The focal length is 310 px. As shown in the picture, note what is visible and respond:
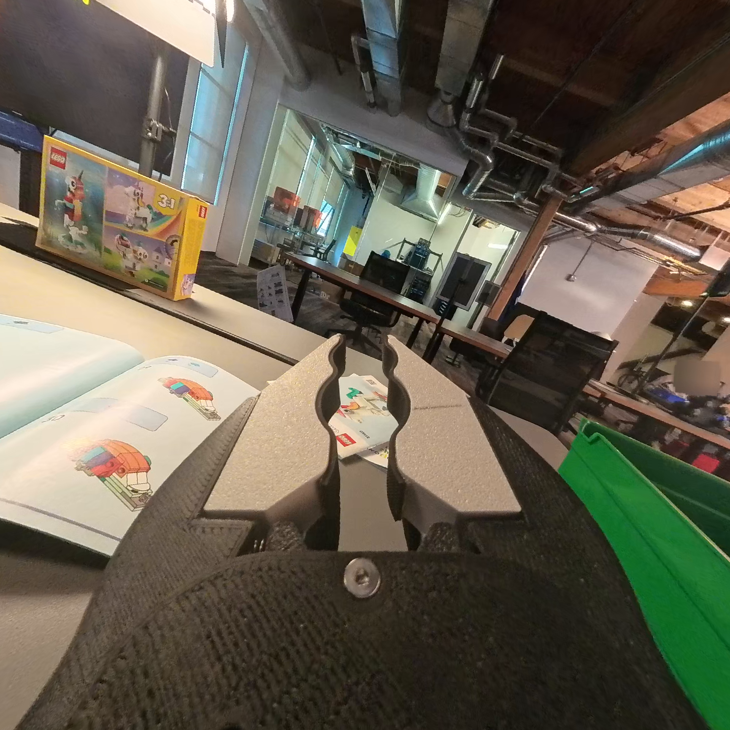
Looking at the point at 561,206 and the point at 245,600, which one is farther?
the point at 561,206

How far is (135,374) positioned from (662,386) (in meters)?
4.28

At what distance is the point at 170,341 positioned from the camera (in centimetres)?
32.5

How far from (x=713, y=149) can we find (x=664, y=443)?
12.417ft

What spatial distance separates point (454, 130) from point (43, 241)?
4.84 metres

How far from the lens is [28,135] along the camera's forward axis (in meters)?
1.19

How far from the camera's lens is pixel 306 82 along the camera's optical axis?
4.25 metres

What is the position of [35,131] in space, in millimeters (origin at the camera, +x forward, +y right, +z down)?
(1222, -1313, -931)

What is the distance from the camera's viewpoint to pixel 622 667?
42 millimetres

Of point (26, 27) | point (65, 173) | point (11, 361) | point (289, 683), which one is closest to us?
point (289, 683)

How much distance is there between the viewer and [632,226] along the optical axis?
4.76 metres

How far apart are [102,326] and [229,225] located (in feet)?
17.90

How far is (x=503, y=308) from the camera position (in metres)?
4.79

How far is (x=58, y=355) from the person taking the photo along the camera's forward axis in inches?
8.82

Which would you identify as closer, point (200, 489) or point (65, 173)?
point (200, 489)

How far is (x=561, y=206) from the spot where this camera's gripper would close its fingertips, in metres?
5.89

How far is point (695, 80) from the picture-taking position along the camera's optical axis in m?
2.27

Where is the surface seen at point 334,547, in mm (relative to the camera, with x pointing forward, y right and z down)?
(177, -18, 106)

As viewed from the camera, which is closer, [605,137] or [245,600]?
[245,600]

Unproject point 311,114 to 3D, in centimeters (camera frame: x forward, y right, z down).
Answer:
(440.7, -77.4, -360.3)

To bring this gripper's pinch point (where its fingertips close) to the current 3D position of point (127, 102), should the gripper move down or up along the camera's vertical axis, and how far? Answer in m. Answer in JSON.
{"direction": "up", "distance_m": 1.283}

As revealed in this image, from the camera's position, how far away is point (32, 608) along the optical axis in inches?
4.32

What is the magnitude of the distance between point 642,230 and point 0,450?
255.02 inches

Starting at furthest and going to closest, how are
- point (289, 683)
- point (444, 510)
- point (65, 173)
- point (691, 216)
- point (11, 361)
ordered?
point (691, 216) → point (65, 173) → point (11, 361) → point (444, 510) → point (289, 683)

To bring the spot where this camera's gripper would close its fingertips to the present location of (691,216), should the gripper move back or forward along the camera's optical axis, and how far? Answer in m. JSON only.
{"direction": "forward", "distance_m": 3.834}

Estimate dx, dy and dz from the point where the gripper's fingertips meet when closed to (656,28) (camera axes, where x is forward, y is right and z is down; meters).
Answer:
(2.384, 2.414, -2.772)

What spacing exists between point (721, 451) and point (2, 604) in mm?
7137
